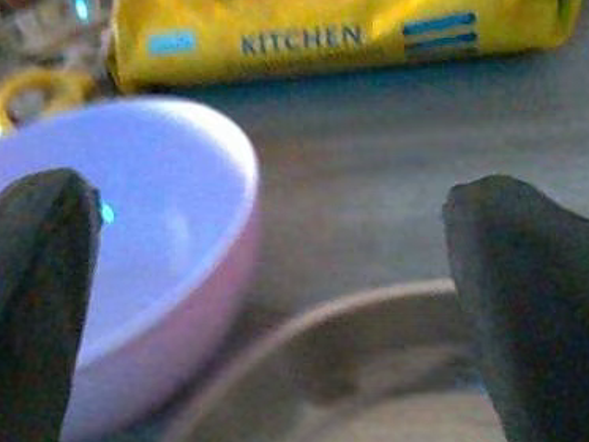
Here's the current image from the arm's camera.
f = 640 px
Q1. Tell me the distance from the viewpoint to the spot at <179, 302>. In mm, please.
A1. ~154mm

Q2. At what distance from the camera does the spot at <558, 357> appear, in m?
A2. ~0.071m

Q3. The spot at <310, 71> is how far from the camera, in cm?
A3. ~32.8cm

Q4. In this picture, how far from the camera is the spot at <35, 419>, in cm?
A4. ~6.9cm

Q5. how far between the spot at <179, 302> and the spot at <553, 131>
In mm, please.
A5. ~182mm

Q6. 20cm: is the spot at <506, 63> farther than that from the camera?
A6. Yes

